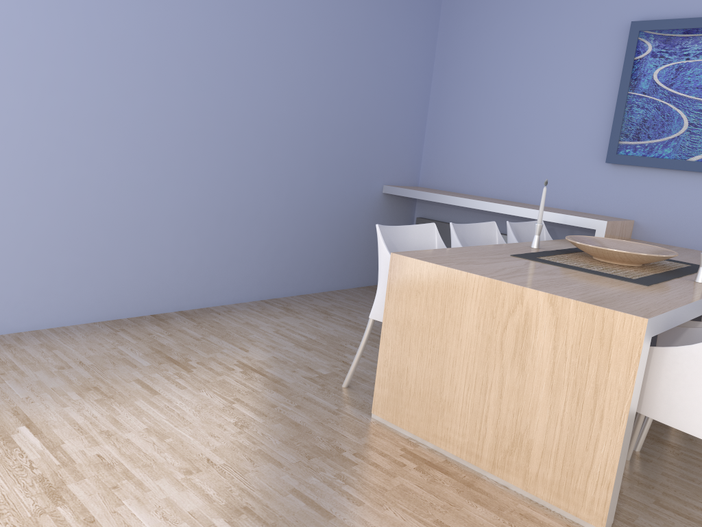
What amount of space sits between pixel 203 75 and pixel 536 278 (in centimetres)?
236

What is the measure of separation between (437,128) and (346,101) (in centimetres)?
99

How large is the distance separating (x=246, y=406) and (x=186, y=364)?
0.54 m

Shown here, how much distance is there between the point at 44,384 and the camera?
2568 millimetres

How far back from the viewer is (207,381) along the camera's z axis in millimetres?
2785

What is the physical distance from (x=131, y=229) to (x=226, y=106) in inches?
37.6

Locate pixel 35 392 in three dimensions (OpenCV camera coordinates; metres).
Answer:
(-1.29, 0.53, 2.49)

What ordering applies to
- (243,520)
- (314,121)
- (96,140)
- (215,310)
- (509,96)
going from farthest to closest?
(509,96) > (314,121) > (215,310) > (96,140) > (243,520)

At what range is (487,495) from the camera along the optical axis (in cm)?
209

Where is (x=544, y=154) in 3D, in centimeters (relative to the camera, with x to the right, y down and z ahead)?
(142, -79, 444)

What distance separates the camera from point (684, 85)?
372 centimetres

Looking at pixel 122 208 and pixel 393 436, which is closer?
pixel 393 436

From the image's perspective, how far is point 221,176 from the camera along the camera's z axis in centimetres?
382

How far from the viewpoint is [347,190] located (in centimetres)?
464

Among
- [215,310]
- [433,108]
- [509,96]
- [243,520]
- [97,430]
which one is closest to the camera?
[243,520]

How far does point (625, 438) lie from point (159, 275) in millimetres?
2711

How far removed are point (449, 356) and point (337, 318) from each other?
5.84 ft

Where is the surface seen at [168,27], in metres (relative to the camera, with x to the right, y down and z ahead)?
(-1.01, -1.31, 3.37)

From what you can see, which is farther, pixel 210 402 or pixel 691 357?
pixel 210 402

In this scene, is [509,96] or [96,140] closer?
[96,140]

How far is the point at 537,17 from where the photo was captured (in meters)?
4.42

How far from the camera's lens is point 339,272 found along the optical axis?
15.6 ft

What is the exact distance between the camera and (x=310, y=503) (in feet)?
6.34
